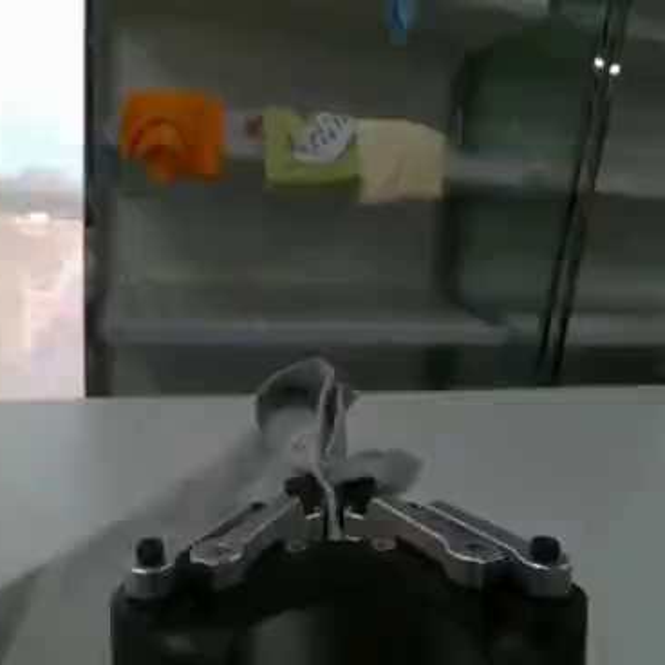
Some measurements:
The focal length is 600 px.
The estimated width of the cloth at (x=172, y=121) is 18.0 centimeters.
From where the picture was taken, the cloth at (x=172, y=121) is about 106.0 centimeters away.
